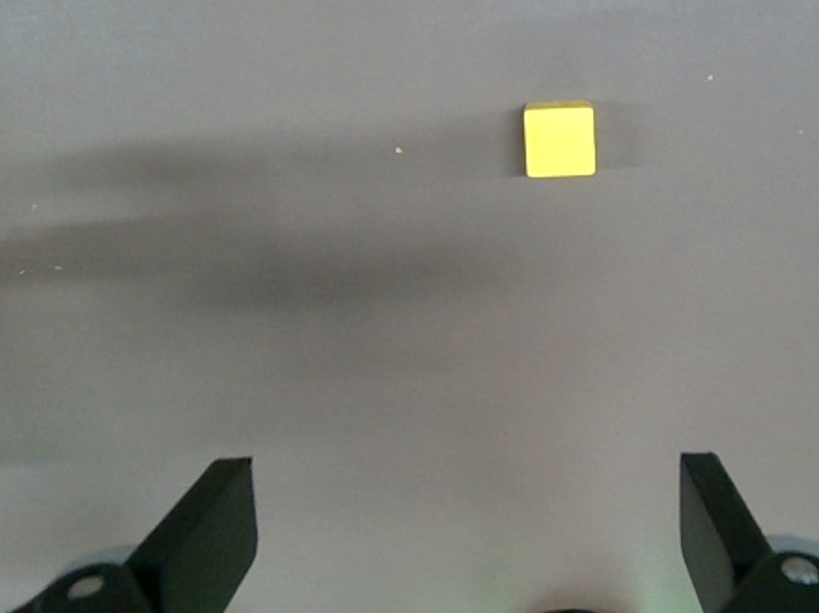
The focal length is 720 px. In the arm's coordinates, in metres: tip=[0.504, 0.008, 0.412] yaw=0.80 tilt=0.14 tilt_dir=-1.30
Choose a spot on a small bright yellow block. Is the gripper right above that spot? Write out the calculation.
Small bright yellow block: at (558, 129)
Where the gripper would land: (532, 168)
Error right in the image ≈ 0.019 m
Error up in the image ≈ 0.028 m
Image right, in the arm's axes = (cos(yaw), sin(yaw)) = (cos(0.80), sin(0.80)) = (0.697, 0.717)
Image up, in the arm's axes = (-sin(yaw), cos(yaw)) = (-0.717, 0.697)
Move = error right · image right + error up · image up = 0.019 · (0.697, 0.717) + 0.028 · (-0.717, 0.697) = (-0.007, 0.033) m
Goal = tip + move = (0.504, 0.008) + (-0.007, 0.033) = (0.497, 0.041) m
Length of the move = √((-0.007)² + 0.033²) = 0.034 m
Lined up (within 0.02 m)? 0.034 ≥ 0.02, so no
